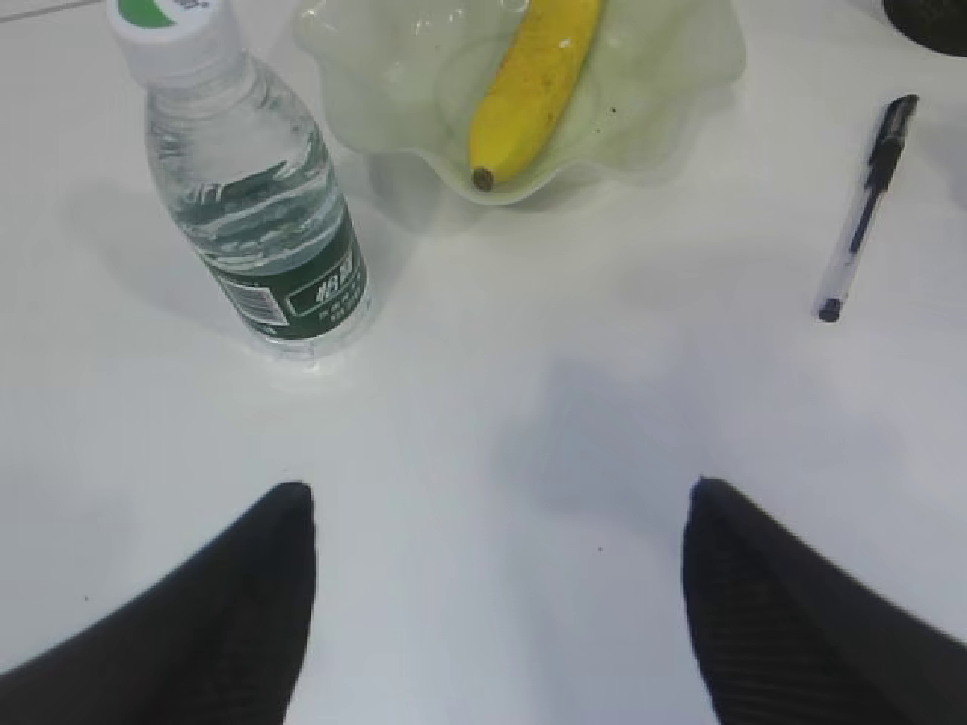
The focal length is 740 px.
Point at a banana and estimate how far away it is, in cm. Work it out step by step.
Location: (522, 106)
Edges: (498, 73), (566, 107)
Size in the image = sqrt((566 - 498)^2 + (107 - 73)^2) = 76 px
Real size ≈ 3.9 cm
Distance from the camera = focal length * real size / size in the image = 740 * 3.9 / 76 = 38.0 cm
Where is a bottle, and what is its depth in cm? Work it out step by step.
Location: (239, 165)
Edges: (161, 197), (322, 141)
Size in the image = sqrt((322 - 161)^2 + (197 - 141)^2) = 170 px
Real size ≈ 5.6 cm
Distance from the camera = focal length * real size / size in the image = 740 * 5.6 / 170 = 24.4 cm
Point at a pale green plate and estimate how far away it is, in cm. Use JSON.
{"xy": [408, 67], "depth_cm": 41.8}
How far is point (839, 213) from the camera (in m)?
0.38
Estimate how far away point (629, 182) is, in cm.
38.9
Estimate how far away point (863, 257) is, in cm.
36.7
